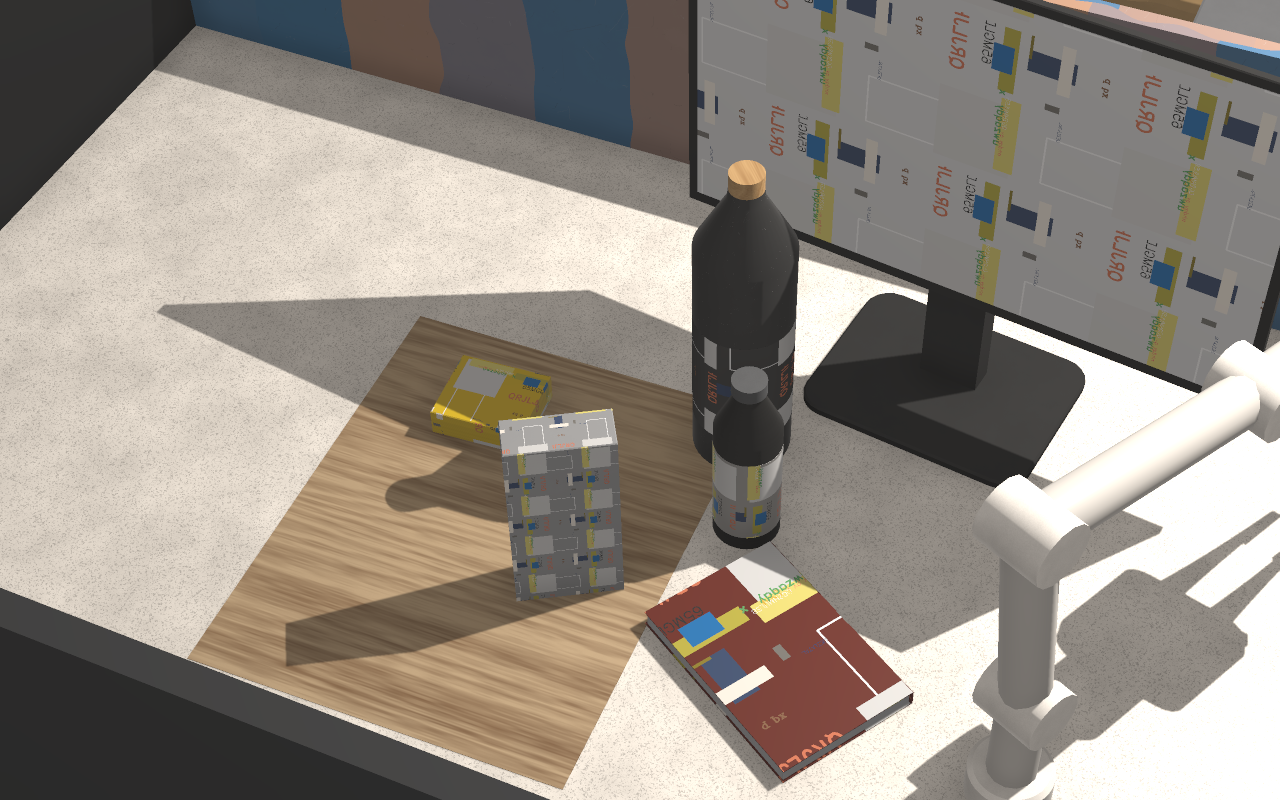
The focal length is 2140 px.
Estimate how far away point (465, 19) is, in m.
2.16
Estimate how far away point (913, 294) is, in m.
2.03
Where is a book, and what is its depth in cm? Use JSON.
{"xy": [778, 660], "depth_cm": 172.7}
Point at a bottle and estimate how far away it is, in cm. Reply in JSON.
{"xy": [747, 463], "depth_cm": 174.5}
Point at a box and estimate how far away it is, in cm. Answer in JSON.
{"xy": [488, 400], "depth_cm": 191.3}
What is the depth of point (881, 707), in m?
1.69
